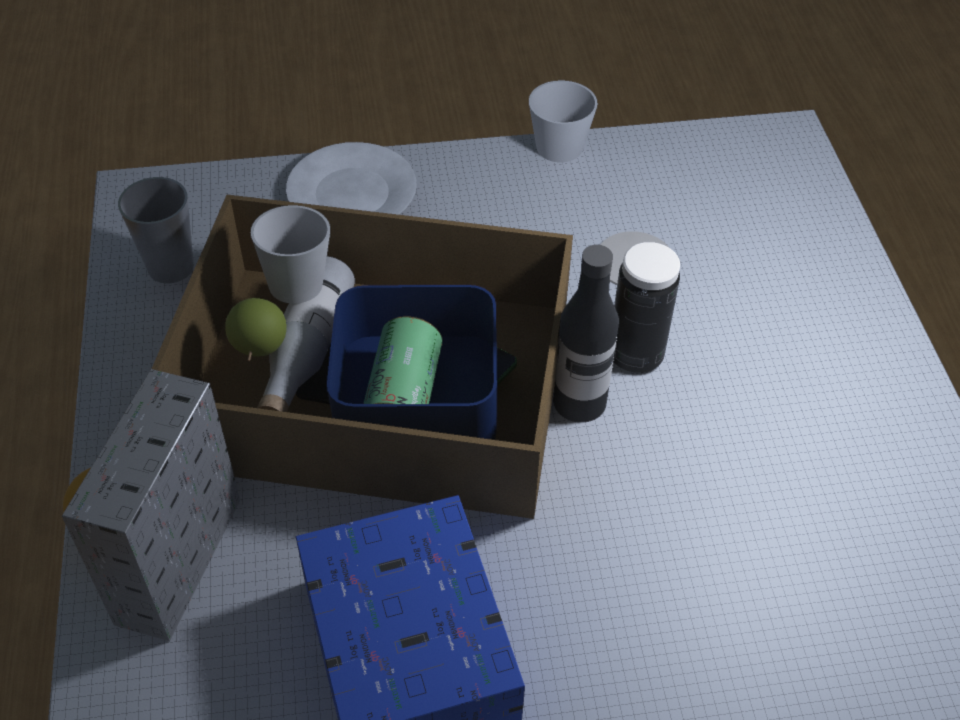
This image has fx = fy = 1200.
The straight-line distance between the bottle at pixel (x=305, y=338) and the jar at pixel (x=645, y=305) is 0.37 m.
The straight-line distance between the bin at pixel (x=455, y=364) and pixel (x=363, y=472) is 0.18 m.
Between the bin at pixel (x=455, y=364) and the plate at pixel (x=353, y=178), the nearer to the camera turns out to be the bin.
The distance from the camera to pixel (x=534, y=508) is 1.23 m.
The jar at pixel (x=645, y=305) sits 1.28 m from the camera.
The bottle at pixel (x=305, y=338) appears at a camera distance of 1.29 m.
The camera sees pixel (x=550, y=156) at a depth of 1.59 m.
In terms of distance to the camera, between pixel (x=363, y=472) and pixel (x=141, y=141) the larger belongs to pixel (x=141, y=141).
